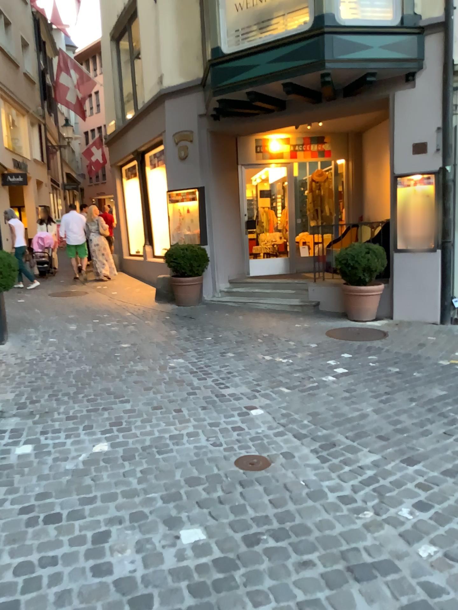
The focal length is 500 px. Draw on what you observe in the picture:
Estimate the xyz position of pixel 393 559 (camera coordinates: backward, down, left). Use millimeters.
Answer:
(-1993, 1034, -654)

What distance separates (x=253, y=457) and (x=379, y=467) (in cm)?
70

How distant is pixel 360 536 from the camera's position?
2.15 m

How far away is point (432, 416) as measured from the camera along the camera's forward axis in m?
3.43

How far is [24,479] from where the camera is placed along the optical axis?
2689 mm

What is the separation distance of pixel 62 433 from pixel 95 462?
0.52 m

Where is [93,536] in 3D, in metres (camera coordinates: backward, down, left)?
(-2.19, 1.03, 0.59)

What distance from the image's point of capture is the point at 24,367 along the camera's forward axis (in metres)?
4.84

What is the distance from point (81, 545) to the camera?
6.97 feet

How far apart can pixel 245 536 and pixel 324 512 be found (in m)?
0.41

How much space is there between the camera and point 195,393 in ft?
13.3

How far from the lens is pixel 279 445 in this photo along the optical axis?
308 centimetres

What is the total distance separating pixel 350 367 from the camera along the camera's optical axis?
15.2ft

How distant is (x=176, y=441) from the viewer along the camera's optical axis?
3.18m

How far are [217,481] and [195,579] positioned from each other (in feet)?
2.48

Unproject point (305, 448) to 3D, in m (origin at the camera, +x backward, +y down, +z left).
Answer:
(-3.03, 0.90, -0.46)
